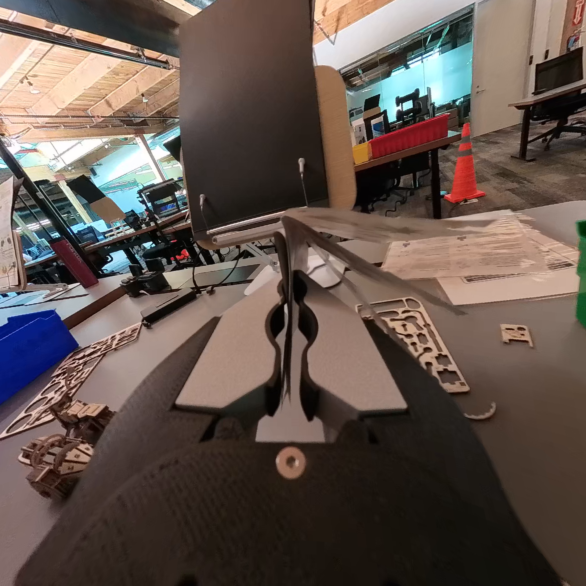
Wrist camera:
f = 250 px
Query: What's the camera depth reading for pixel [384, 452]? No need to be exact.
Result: About 5cm.
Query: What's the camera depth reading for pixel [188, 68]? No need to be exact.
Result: About 49cm.
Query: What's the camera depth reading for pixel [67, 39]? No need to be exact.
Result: About 312cm.
